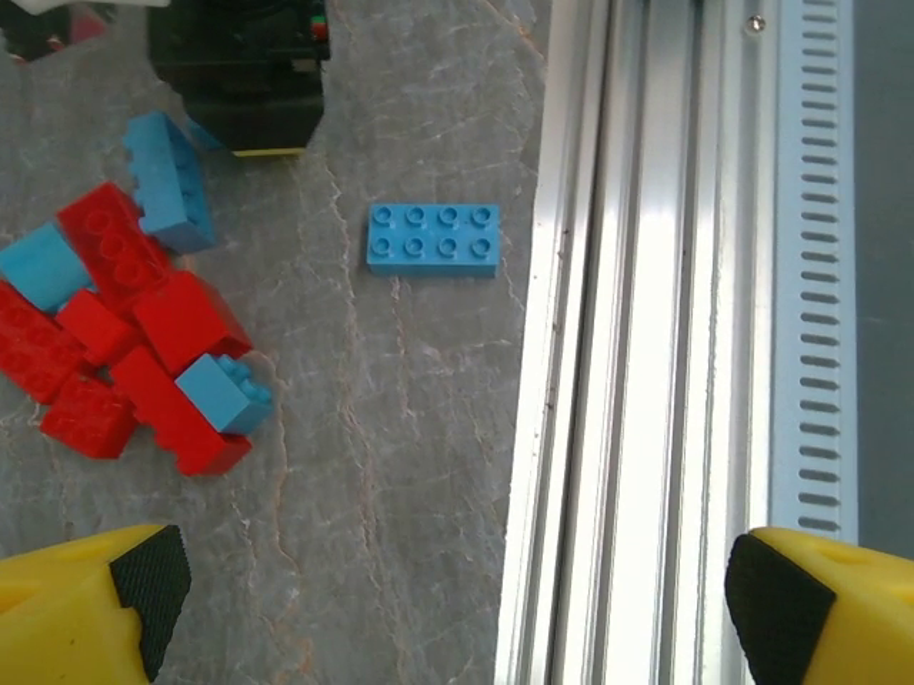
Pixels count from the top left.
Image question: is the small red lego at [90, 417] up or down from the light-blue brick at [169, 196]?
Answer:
Down.
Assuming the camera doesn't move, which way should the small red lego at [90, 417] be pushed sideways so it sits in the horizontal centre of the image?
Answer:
Right.
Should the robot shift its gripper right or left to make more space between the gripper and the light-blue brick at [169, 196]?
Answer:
Right.
